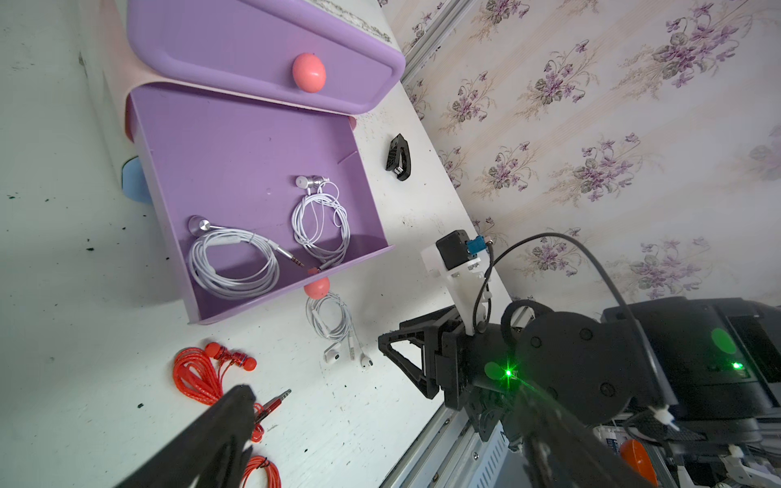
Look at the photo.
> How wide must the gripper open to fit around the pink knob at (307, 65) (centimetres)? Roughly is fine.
About 2 centimetres across.
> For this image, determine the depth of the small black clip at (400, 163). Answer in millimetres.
The depth is 581 millimetres.
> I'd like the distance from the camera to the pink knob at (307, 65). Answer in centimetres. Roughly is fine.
19 centimetres from the camera.
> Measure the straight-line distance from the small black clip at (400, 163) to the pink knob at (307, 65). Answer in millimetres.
Looks like 403 millimetres.
